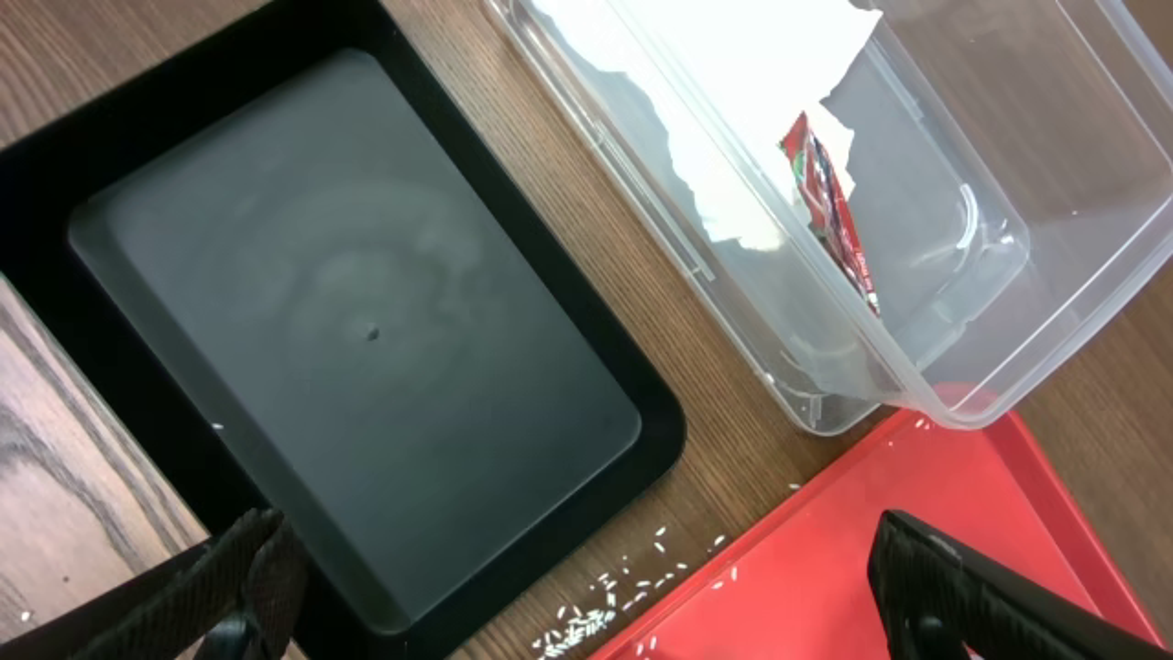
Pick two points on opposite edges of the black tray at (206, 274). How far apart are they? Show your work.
Real span ≈ 29.1 cm
Edge pixels: (144, 76), (527, 586)
Apparent span = √((527 - 144)² + (586 - 76)²) = 638 px
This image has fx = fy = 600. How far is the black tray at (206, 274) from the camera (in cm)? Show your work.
Distance from the camera = focal length × real span / apparent span = 600 × 29.1 / 638 = 27.4 cm
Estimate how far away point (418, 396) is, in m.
0.291
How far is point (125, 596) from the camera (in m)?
0.065
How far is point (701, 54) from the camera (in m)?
0.327
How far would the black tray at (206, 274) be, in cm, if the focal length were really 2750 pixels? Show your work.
Distance from the camera = focal length × real span / apparent span = 2750 × 29.1 / 638 = 125.4 cm
